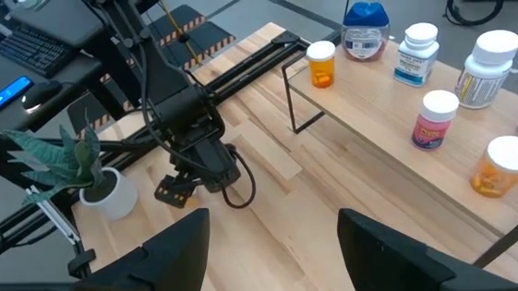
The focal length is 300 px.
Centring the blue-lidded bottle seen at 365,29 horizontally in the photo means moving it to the left.
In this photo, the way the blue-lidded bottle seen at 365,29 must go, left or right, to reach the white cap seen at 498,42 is right.
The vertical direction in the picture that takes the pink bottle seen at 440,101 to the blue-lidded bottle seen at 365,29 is up.
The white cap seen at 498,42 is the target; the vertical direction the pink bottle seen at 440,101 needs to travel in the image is up.
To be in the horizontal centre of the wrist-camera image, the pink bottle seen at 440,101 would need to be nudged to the left.
